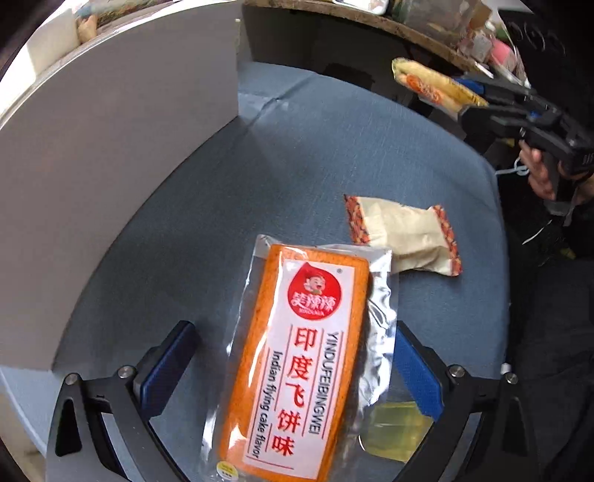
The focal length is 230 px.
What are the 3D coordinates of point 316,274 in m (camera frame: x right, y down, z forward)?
(0.012, 0.009, 0.115)

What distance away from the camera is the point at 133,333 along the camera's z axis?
0.108 m

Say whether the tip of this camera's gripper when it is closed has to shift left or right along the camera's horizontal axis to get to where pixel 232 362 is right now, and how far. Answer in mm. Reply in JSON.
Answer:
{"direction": "left", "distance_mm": 33}

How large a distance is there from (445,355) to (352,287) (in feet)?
0.313

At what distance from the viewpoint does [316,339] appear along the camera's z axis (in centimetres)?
10.2

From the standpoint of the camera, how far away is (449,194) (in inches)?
7.22

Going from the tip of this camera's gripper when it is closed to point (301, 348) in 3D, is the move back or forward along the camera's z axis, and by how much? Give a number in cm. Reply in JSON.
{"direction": "back", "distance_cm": 3.0}

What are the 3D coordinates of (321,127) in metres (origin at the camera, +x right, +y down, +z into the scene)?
(0.027, -0.124, 0.192)

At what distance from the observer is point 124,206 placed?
0.123 m

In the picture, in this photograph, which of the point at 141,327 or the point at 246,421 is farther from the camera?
the point at 141,327

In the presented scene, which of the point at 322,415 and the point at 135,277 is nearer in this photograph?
the point at 322,415

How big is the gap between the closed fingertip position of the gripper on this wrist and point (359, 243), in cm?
5.8

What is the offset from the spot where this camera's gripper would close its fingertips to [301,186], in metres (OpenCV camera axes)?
(0.006, -0.086, 0.030)

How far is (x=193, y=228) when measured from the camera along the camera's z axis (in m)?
0.139

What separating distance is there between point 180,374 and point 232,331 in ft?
0.131

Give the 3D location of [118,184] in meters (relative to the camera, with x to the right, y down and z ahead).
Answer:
(-0.111, -0.046, 0.108)

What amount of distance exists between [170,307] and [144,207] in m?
0.080

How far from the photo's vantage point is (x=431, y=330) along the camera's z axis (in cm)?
13.0

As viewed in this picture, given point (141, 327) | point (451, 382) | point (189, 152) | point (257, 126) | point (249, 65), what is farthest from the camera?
point (249, 65)

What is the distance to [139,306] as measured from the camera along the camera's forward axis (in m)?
0.115

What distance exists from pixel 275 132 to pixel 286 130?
0.036 ft

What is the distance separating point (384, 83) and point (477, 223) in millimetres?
1170

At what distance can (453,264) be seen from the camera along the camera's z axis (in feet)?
0.422

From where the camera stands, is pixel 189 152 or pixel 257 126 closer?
pixel 189 152

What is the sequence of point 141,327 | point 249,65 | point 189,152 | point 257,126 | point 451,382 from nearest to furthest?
point 451,382, point 141,327, point 189,152, point 257,126, point 249,65

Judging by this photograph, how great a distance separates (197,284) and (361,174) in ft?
0.490

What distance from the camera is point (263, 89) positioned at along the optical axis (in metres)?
0.214
